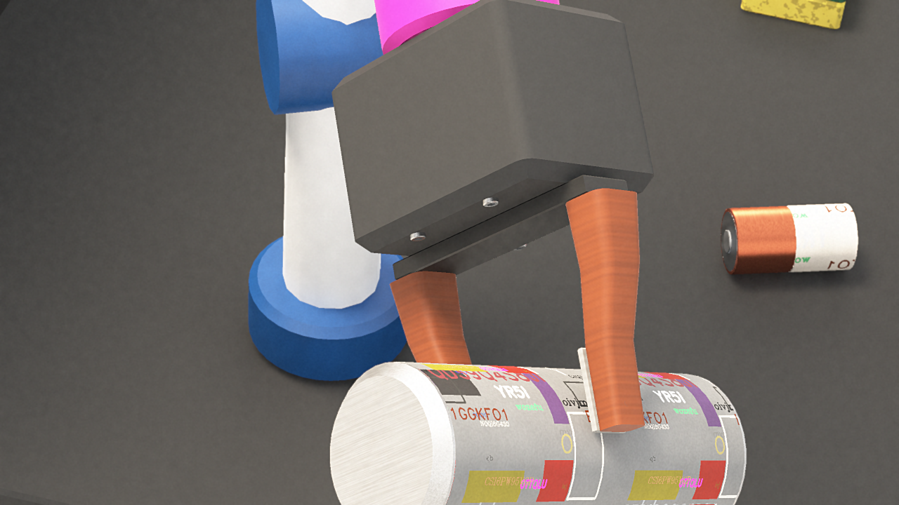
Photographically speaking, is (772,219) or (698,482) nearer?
(698,482)

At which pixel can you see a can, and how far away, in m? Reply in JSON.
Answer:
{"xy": [529, 440], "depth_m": 0.643}

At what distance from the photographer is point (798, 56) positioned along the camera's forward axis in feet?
4.107

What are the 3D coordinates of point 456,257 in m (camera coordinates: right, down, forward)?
(0.002, 0.002, 0.711)

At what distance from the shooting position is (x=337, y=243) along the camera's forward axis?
3.283 feet

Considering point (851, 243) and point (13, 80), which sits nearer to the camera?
point (851, 243)

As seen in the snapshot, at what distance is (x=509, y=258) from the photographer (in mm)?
1113

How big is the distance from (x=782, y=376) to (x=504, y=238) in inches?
15.63

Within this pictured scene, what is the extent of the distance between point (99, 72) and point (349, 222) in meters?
0.265

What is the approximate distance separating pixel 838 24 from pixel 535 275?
280 mm

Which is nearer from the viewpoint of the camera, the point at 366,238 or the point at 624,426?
the point at 624,426

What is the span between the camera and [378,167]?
70.5 cm

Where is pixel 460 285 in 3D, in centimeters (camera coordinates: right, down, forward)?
(0.5, 1.6, 109.6)

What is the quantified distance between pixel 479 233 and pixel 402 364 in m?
0.074

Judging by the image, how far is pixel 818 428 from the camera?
104.1cm

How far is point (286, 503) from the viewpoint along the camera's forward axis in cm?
98.5

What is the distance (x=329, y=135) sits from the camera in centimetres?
95.8

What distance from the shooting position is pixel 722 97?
121.9cm
